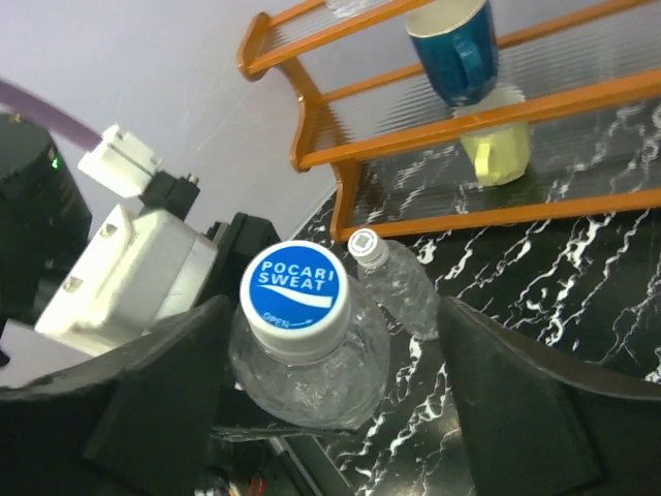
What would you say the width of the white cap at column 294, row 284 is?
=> About 3 cm.
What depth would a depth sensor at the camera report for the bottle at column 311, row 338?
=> About 10 cm.
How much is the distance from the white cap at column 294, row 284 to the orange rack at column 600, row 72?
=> About 46 cm.
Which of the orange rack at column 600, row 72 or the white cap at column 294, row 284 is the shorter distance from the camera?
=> The white cap.
